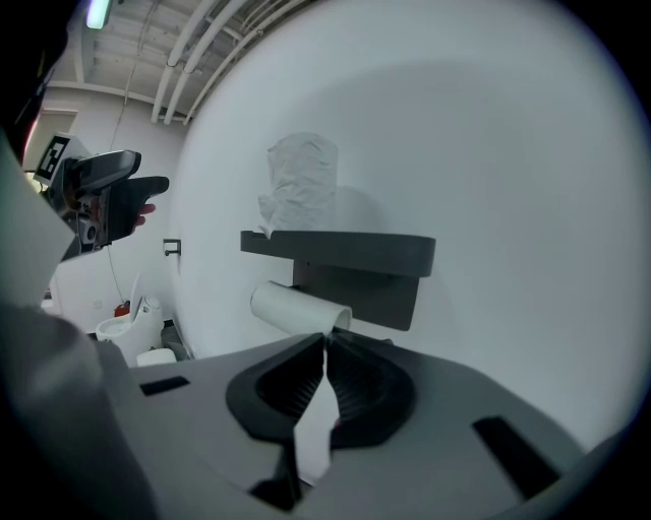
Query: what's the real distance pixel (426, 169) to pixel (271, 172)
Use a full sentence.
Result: Measured in 3D, the distance from pixel (426, 169) to pixel (271, 172) is 0.161 m.
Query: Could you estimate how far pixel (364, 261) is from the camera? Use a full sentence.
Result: The distance from the camera to pixel (364, 261) comes out to 0.079 m.
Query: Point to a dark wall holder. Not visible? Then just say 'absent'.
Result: (346, 250)
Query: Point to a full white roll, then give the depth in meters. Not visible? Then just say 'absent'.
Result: (301, 188), 0.120 m
